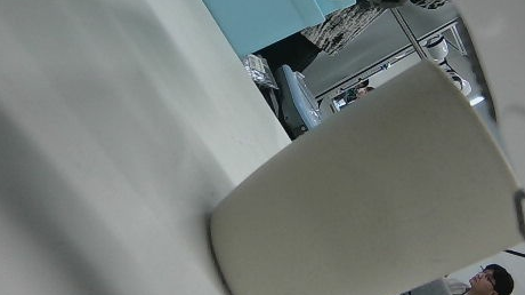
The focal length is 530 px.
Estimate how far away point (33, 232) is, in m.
0.11
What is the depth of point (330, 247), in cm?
18.0
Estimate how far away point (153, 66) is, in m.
0.25
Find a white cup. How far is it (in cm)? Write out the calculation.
Position in the image: (392, 197)
Opposite edges: (233, 294), (492, 138)
Span in the image = √((492 - 233)² + (294 - 138)²) = 302 px
Actual span ≈ 10.7 cm
Depth = focal length · actual span / span in the image = 530 · 10.7 / 302 = 18.8 cm
